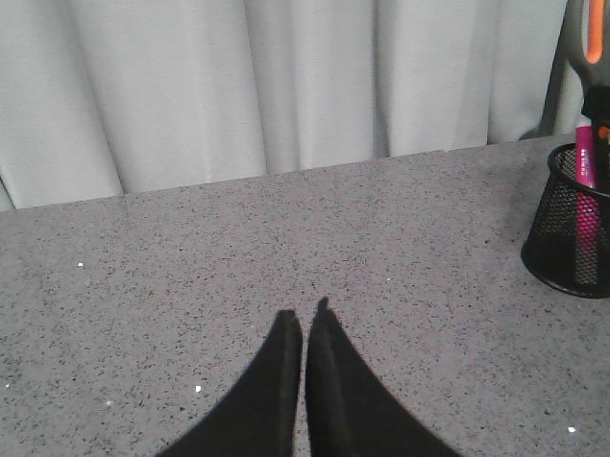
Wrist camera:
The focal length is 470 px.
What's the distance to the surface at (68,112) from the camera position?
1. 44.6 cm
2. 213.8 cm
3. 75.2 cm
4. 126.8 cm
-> 1
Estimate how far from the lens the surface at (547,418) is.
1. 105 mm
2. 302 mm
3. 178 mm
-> 2
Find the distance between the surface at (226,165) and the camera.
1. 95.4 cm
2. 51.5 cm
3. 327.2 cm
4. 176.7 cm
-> 2
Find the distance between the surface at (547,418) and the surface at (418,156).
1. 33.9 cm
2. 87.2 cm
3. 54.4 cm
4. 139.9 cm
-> 1
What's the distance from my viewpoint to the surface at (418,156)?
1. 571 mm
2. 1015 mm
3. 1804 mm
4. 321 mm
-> 1
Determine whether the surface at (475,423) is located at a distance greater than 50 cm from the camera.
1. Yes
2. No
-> 2
